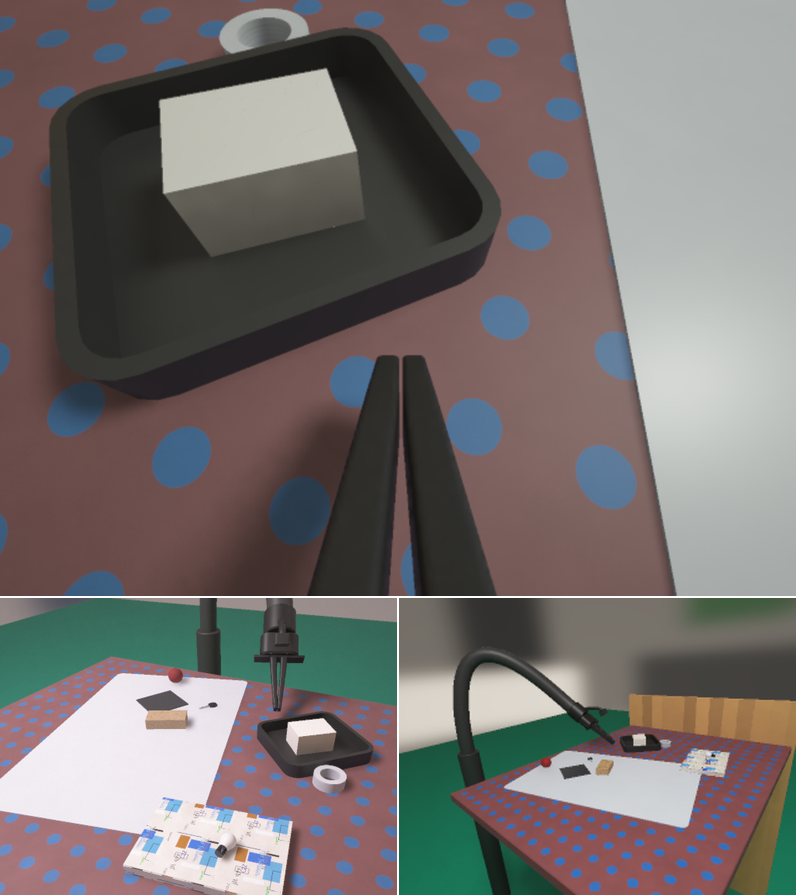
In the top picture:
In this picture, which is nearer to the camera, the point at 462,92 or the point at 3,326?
the point at 3,326

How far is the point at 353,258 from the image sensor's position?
0.579ft

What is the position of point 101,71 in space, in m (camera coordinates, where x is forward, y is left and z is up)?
(0.247, 0.185, 0.141)

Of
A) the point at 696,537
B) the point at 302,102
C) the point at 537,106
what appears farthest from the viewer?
the point at 537,106

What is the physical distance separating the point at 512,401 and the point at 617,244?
0.300 feet

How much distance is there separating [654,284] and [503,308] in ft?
0.22

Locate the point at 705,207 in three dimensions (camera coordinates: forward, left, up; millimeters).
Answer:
(191, -148, 43)

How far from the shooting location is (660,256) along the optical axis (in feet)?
0.58

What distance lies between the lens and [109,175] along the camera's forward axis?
20.1 centimetres

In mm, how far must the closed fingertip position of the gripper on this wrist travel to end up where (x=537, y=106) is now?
188

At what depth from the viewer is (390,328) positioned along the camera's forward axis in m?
0.16

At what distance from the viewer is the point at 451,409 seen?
148 millimetres

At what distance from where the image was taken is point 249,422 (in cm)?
14.6

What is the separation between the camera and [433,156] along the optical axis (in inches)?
7.65

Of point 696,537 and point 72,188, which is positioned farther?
point 72,188

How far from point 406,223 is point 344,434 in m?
0.10

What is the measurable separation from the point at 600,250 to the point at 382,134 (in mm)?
125

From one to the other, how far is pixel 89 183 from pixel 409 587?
8.48 inches

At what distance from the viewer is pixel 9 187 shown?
0.20m

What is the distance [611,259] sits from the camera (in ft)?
0.59

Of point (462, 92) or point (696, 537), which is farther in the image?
point (462, 92)

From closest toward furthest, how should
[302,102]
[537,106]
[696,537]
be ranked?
[696,537]
[302,102]
[537,106]

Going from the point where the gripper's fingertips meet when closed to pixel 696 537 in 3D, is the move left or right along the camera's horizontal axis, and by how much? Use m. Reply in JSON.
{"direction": "right", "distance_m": 0.095}

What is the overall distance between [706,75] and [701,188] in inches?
3.82

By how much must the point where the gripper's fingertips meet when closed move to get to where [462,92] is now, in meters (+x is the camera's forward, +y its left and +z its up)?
(0.109, -0.037, 0.149)

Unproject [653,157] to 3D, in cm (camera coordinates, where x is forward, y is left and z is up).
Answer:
(20.7, -13.3, 7.3)
